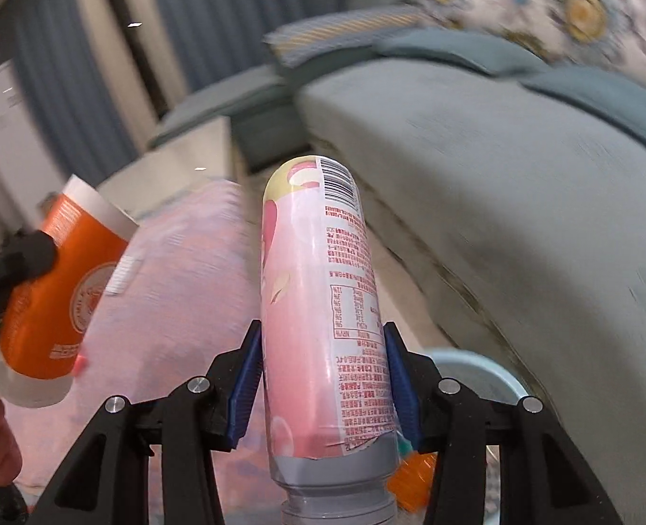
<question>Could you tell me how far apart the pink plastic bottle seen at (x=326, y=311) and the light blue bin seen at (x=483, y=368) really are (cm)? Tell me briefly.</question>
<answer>Roughly 33.9 centimetres in a straight line.</answer>
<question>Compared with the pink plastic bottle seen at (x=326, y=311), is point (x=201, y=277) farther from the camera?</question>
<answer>Yep</answer>
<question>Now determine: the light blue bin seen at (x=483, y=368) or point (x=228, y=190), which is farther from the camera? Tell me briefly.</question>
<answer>Farther: point (x=228, y=190)</answer>
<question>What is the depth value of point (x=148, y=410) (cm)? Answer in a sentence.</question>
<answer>That's 6.8 centimetres.</answer>
